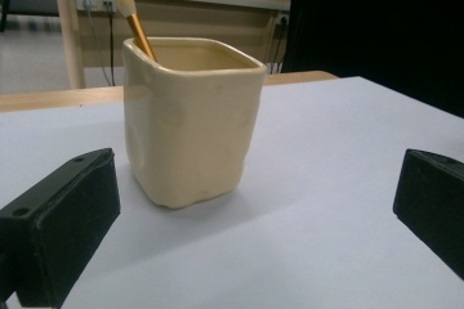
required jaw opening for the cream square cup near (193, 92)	9.7 cm
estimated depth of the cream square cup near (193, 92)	16.2 cm
